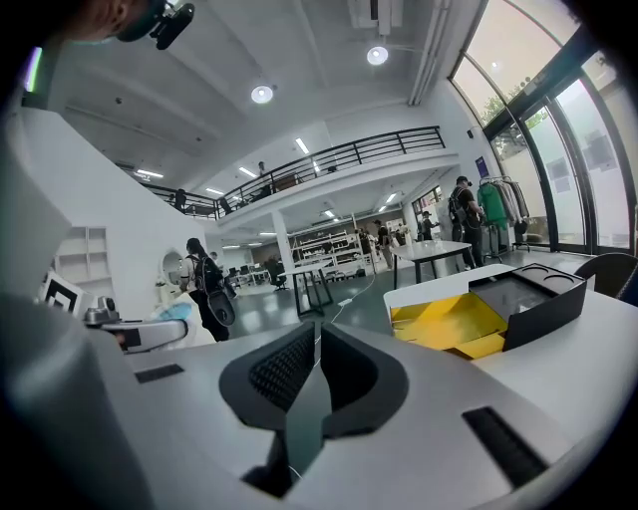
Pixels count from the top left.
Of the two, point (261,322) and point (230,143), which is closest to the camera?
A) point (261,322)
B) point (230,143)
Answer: A)
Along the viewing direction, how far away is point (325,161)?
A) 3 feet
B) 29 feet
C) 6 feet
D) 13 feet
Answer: D)
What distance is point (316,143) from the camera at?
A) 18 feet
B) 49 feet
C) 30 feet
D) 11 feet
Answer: A)
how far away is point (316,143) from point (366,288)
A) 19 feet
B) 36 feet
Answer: A)
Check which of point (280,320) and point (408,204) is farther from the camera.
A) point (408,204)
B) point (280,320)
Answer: A)
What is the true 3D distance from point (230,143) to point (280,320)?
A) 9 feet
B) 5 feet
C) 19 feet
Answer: C)
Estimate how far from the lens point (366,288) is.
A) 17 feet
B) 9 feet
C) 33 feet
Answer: B)
